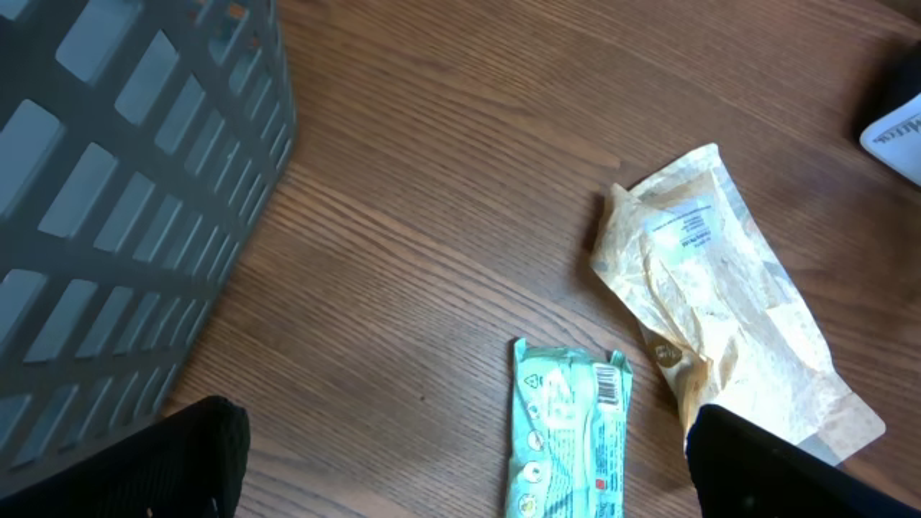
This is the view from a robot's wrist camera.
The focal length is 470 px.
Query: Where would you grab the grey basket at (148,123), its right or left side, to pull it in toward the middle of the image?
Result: Right
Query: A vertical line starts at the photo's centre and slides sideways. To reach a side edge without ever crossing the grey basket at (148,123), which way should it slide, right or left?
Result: Right
